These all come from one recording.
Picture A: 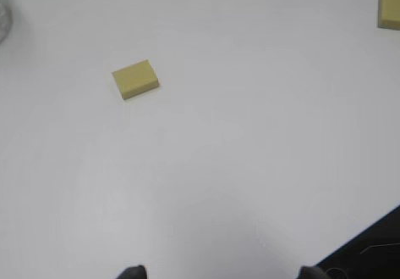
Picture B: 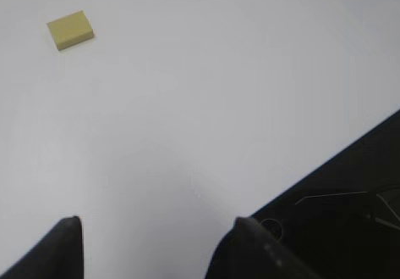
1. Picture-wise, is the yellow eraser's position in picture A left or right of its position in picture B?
right
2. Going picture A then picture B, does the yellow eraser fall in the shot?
no
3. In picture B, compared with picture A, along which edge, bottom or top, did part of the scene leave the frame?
top
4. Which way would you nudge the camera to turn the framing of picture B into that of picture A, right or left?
left
